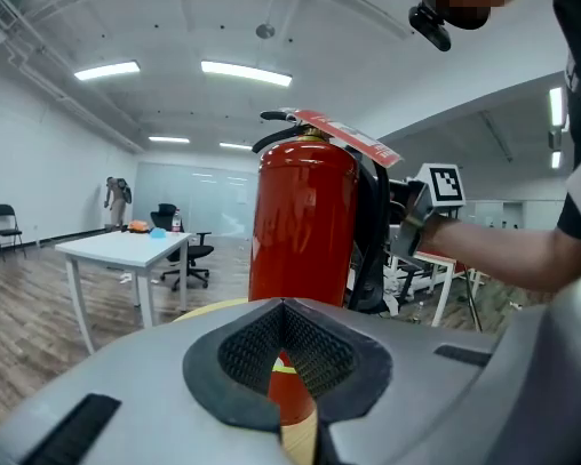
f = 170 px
Input: Is the camera more than 7 centimetres away from the fire extinguisher @ (303,223)?
Output: Yep
Input: Give the 3D distance separating the spot at pixel (197,71) and the spot at pixel (326,62).
Output: Approx. 250 centimetres
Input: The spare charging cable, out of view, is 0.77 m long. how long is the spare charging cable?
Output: The spare charging cable is 0.77 m long.
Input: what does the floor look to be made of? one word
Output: wood
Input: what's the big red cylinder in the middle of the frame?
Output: a fire extinguisher
Input: Checking: how far is the fire extinguisher @ (303,223) from the spot at pixel (142,163)?
Output: Approx. 710 centimetres
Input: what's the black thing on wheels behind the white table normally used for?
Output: sitting at a desk
